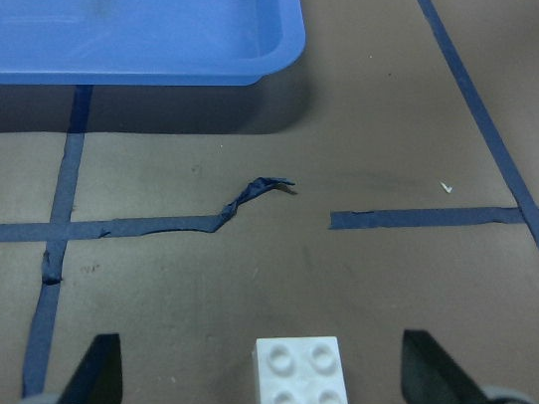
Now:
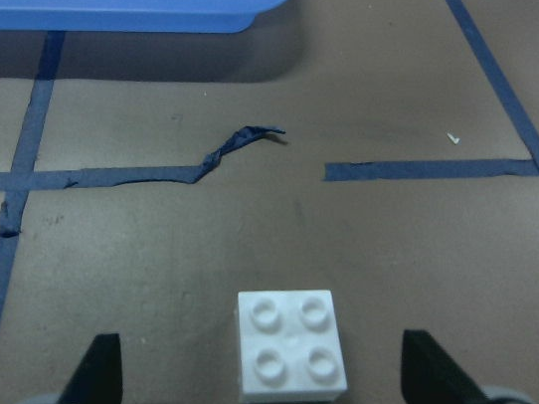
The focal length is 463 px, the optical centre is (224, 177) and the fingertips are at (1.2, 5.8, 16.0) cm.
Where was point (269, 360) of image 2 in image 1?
[284, 401]
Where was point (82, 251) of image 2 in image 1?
[116, 297]
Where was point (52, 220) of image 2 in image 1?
[89, 268]
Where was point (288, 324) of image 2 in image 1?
[300, 368]
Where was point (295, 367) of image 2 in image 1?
out of view
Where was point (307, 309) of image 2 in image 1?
[316, 355]
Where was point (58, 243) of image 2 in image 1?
[95, 290]
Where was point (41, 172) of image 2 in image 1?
[77, 223]
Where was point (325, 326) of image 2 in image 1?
[332, 370]
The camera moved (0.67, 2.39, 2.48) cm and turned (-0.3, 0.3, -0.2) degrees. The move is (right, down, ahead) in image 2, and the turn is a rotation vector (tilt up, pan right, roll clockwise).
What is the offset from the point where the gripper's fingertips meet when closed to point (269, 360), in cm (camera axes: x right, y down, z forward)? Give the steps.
In image 1: (284, 401)
Lens distortion: small
Without the rotation = (284, 401) rotated by (0.3, -0.3, 0.2) degrees = (281, 398)
Disparity in y = 398 - 360 = 38 px
Pixels from centre = 398 - 177 = 221 px
Depth = (focal length * move down - pixels from centre * move ahead) / disparity = (463 * 2.39 - 221 * 2.48) / 38 = (1106.57 - 548.08) / 38 = 558.49 / 38 = 14.7 cm
Right of the camera = (x - centre x) * depth / focal length = (269 - 224) * 14.7 / 463 = 1.4 cm
Down from the camera = (y - centre y) * depth / focal length = (360 - 177) * 14.7 / 463 = 5.8 cm
Offset = (right, down, depth) - fingertips = (1.4, 5.8, 14.7) - (1.2, 5.8, 16.0) = (0.2, 0.0, -1.3) cm
Is that point where the fingertips would close? yes
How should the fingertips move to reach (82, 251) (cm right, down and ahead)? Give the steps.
In image 1: (116, 297)
Lens distortion: small
Without the rotation = (116, 297) rotated by (0.3, -0.3, 0.2) degrees = (113, 294)
Disparity in y = 294 - 251 = 43 px
Pixels from centre = 294 - 177 = 117 px
Depth = (focal length * move down - pixels from centre * move ahead) / disparity = (463 * 2.39 - 117 * 2.48) / 43 = (1106.57 - 290.16) / 43 = 816.41 / 43 = 19.0 cm
Right of the camera = (x - centre x) * depth / focal length = (82 - 224) * 19.0 / 463 = -5.8 cm
Down from the camera = (y - centre y) * depth / focal length = (251 - 177) * 19.0 / 463 = 3.0 cm
Offset = (right, down, depth) - fingertips = (-5.8, 3.0, 19.0) - (1.2, 5.8, 16.0) = (-7.0, -2.8, 3.0) cm
Is that point where the fingertips would close? no
